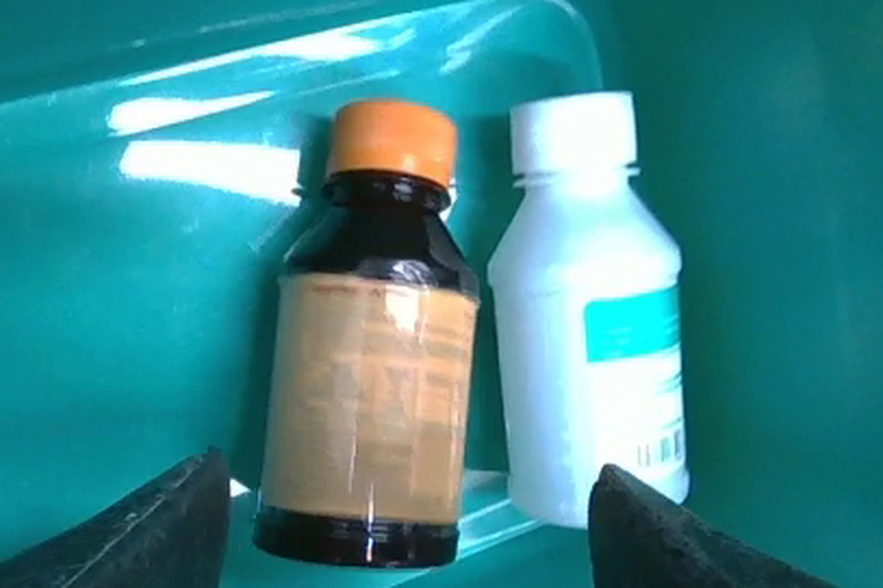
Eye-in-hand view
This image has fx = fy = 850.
What is the camera-frame offset (left/right, up/down, forward/back) of the brown bottle at x=378, y=285 relative to the white bottle at x=586, y=267? I need it in inches. Answer: left 2 in; down 0 in; back 1 in
Is the brown bottle at x=378, y=285 too wide for a 3 in grip? Answer: nope
